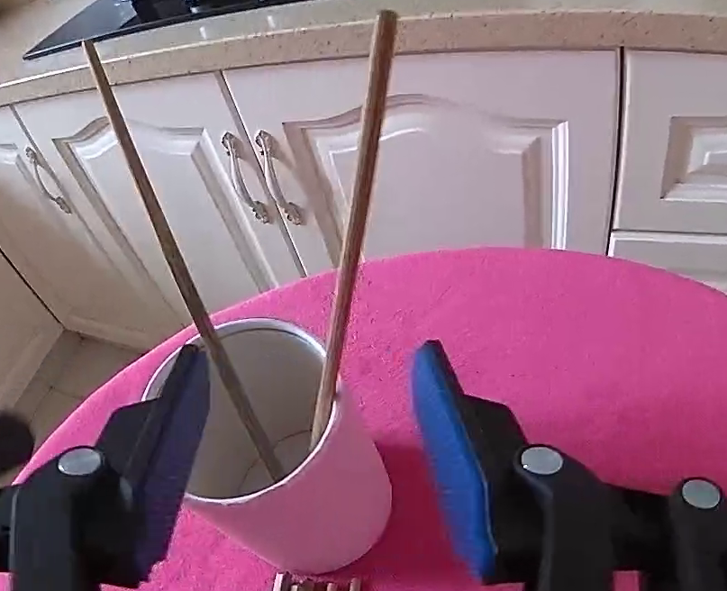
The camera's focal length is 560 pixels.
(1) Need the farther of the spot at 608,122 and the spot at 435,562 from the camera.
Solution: spot at 608,122
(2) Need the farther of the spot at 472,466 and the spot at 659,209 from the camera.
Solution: spot at 659,209
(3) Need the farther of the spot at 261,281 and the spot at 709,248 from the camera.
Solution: spot at 261,281
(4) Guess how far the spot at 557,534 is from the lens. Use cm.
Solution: 7.0
